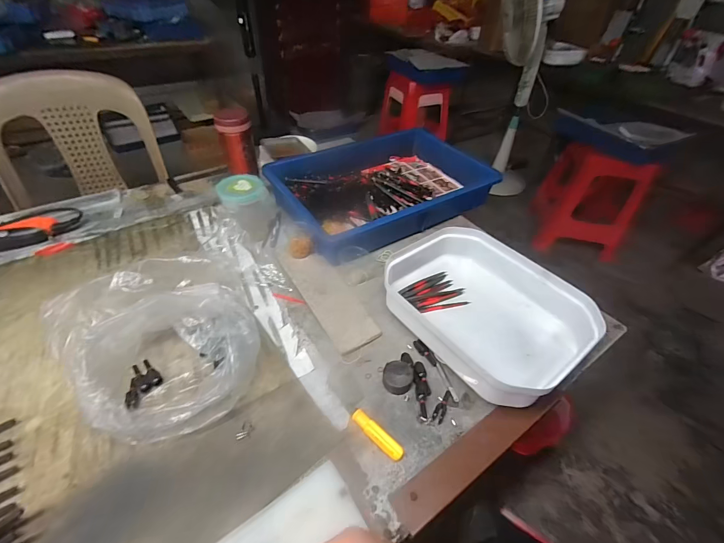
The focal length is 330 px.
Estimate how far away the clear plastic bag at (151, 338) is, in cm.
41.9
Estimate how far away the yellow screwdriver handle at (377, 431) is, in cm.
38.4
